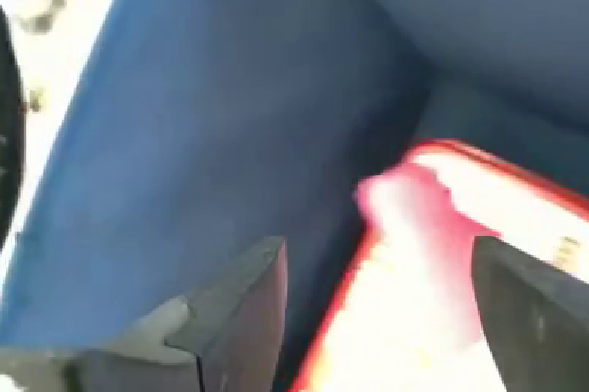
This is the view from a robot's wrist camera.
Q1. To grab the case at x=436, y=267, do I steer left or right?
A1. right

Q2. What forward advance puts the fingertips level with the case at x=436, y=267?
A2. 156 millimetres

